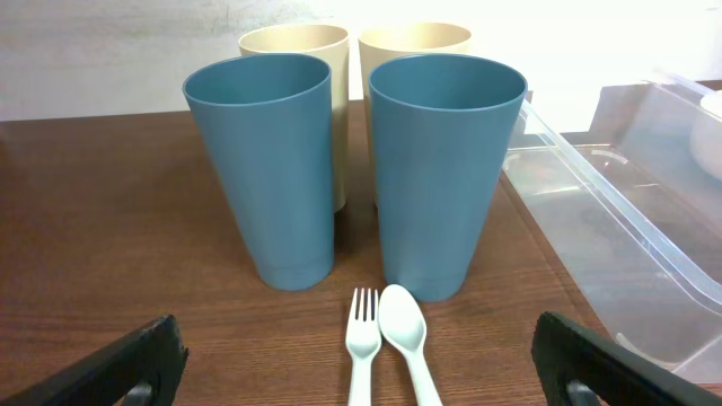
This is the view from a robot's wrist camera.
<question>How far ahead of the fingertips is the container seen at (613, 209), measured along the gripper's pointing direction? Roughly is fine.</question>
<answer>Around 0.13 m to go.</answer>
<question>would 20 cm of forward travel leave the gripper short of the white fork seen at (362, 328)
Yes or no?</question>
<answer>No</answer>
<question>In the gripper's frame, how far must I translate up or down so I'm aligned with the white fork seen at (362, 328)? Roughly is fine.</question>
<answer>Shift 0.13 m down.</answer>
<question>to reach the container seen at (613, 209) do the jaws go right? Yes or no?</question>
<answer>Yes</answer>
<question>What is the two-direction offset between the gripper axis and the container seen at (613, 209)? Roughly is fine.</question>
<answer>You'd move 0.16 m right and 0.03 m down.</answer>
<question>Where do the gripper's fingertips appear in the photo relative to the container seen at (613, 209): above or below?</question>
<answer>The gripper's fingertips appear below the container seen at (613, 209) in the photo.</answer>
